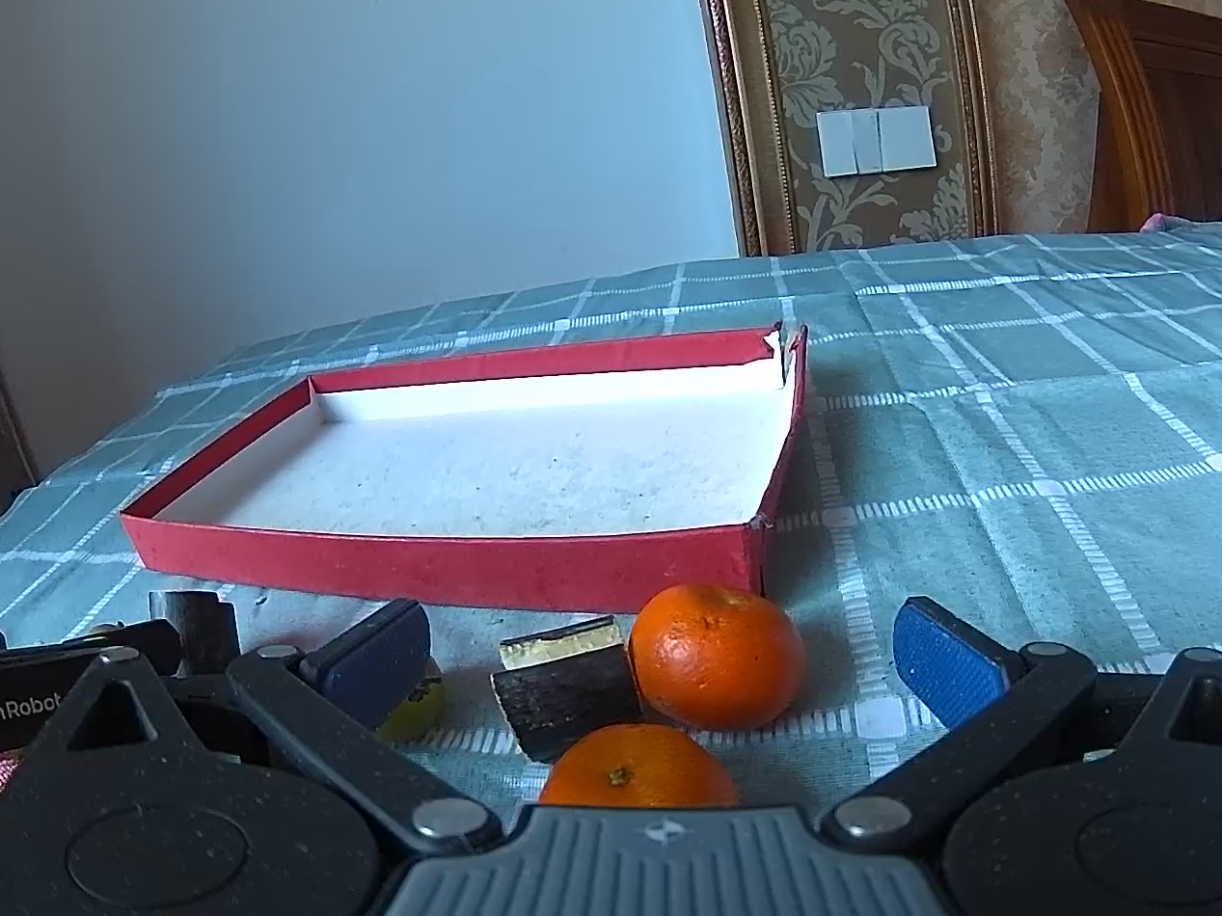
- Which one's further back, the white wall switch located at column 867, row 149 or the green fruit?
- The white wall switch.
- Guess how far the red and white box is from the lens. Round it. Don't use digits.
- Thirty-three centimetres.
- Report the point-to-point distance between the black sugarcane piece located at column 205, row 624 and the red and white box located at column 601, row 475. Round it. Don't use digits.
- Eighteen centimetres.
